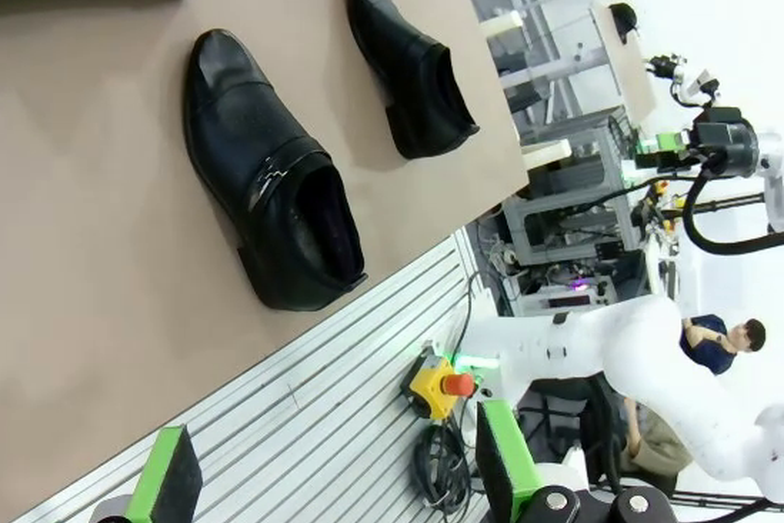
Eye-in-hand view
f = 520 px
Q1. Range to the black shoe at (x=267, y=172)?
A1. 41.5 cm.

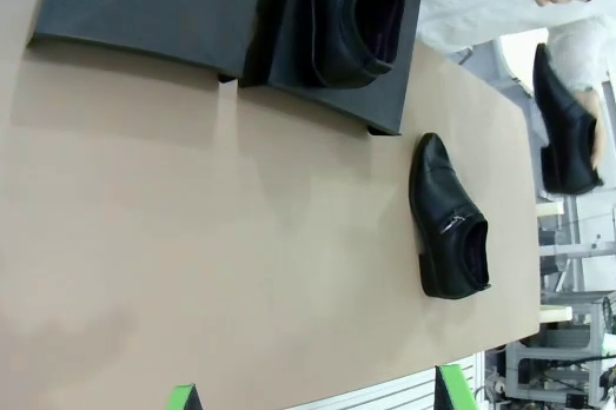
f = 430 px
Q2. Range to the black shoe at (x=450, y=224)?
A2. 61.7 cm.

